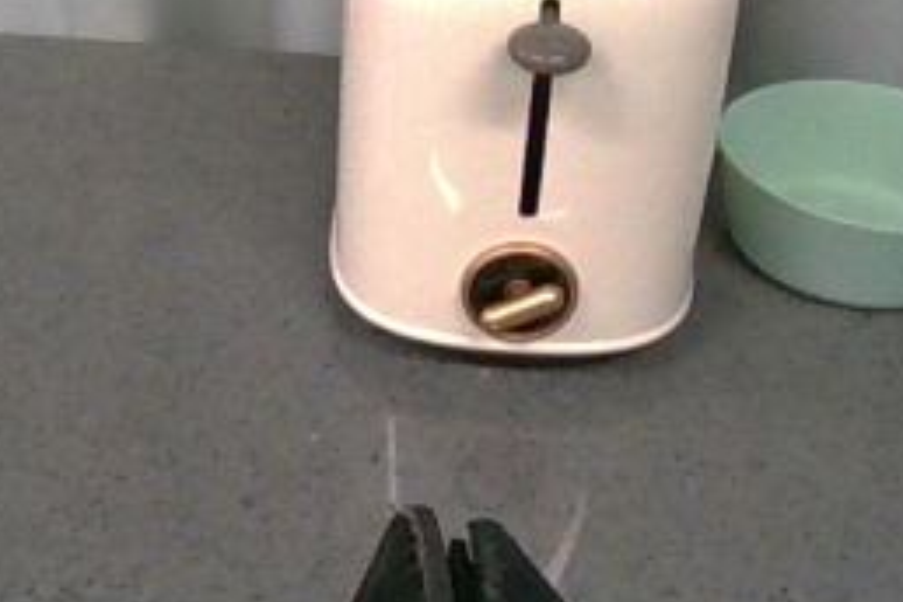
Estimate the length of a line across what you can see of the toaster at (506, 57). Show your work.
True size: about 12.3 cm
Edge pixels: (345, 46), (726, 73)
Size in the image = sqrt((726 - 345)^2 + (73 - 46)^2) = 382 px
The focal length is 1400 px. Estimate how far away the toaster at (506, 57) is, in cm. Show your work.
Depth = focal length * true size / size in the image = 1400 * 12.3 / 382 = 45.1 cm
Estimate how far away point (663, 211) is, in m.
0.468
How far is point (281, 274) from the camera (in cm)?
56.4
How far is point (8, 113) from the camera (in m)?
0.684
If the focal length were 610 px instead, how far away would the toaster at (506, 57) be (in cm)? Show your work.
Depth = focal length * true size / size in the image = 610 * 12.3 / 382 = 19.6 cm
